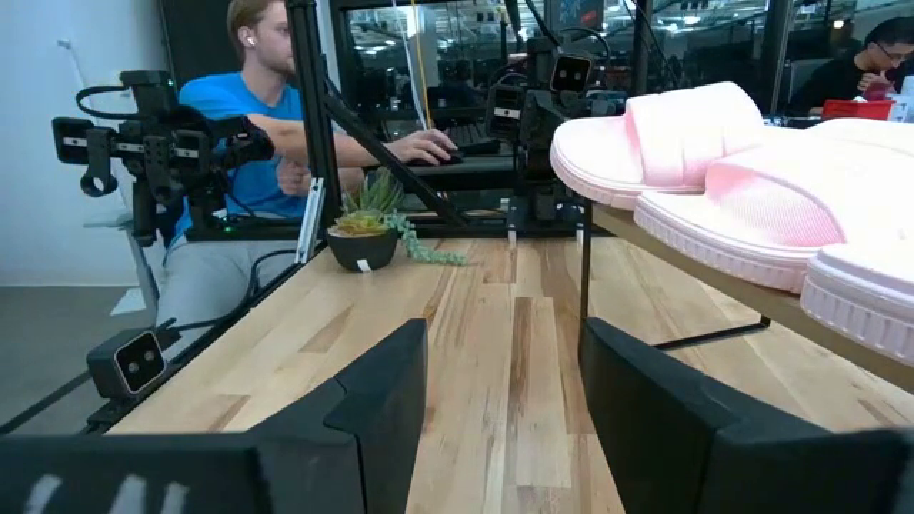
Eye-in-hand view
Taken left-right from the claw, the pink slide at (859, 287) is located 12 centimetres to the right.
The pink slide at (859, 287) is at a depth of 16 centimetres.
